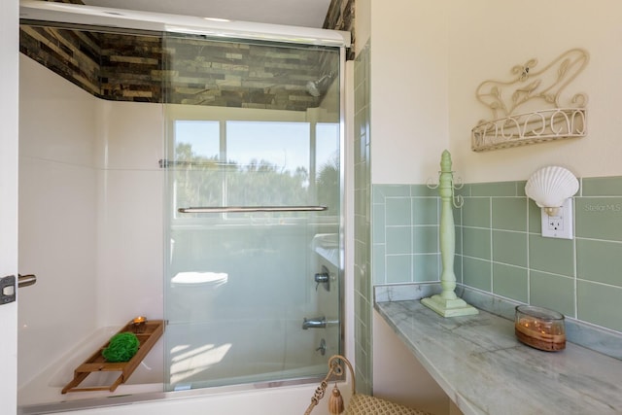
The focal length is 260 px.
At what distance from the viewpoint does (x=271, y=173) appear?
1402 mm

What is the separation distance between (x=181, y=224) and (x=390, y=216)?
1.01m

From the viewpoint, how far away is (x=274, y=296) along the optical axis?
4.76 ft

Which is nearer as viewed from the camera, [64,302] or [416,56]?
[416,56]

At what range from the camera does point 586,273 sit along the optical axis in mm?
651

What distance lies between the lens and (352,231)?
1345 mm

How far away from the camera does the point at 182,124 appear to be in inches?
52.4

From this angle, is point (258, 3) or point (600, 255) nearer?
point (600, 255)

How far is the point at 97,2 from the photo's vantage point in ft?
5.23

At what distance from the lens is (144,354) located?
1.64 meters

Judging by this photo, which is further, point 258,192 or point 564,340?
point 258,192

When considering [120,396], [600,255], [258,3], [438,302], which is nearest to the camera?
[600,255]

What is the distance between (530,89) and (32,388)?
7.85 feet

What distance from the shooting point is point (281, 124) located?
144cm

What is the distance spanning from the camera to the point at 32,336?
140cm

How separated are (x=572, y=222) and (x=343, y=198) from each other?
85 centimetres

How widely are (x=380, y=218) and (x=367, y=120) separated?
0.41 meters

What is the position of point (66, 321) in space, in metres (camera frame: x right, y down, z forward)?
(-1.53, 0.71, 1.66)

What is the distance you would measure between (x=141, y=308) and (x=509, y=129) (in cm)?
248

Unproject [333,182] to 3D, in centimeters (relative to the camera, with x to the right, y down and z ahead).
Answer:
(12, -13, 139)

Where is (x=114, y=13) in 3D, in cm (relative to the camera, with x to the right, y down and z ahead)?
(-87, -86, 117)

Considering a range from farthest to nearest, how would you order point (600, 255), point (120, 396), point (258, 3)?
point (258, 3) > point (120, 396) > point (600, 255)

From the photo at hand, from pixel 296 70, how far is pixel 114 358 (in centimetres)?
194
